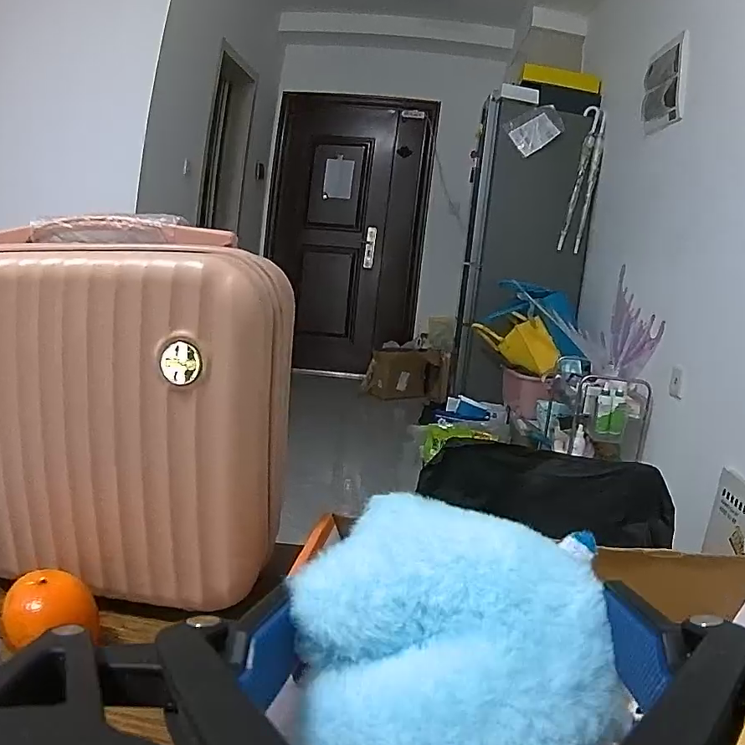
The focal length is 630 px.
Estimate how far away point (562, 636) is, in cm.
12.3
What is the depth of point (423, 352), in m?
4.253
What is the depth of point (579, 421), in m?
1.986
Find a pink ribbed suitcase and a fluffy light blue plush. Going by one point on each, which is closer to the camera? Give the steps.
Pink ribbed suitcase: pixel (86, 382), depth ≈ 31.9 cm
Fluffy light blue plush: pixel (454, 636), depth ≈ 12.3 cm
Comparison: 12.3 < 31.9
Closer to the camera: fluffy light blue plush
